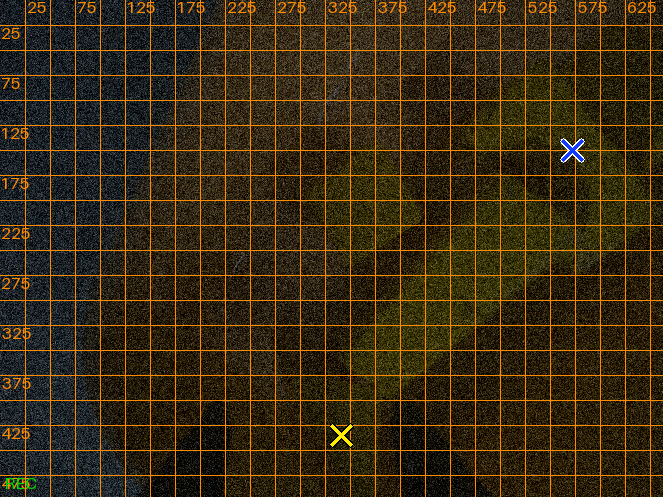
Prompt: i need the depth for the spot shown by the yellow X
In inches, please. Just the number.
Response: 4.5

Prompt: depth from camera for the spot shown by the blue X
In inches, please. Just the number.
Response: 3.6

